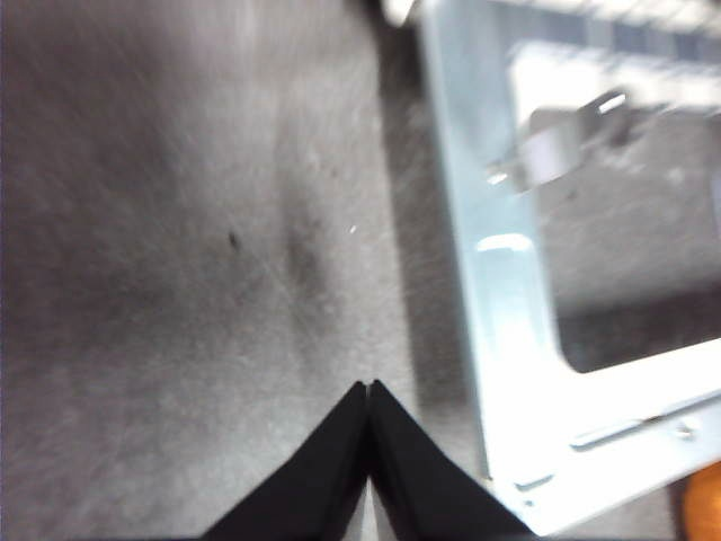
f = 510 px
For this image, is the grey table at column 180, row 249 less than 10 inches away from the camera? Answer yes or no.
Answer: yes
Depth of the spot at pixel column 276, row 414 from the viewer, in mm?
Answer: 165 millimetres
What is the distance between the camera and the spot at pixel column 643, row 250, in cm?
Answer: 25.1 centimetres
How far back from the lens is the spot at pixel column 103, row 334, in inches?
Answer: 5.8 inches
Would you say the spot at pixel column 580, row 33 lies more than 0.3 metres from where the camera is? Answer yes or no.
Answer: no
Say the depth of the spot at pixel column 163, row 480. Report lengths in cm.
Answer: 14.9 centimetres
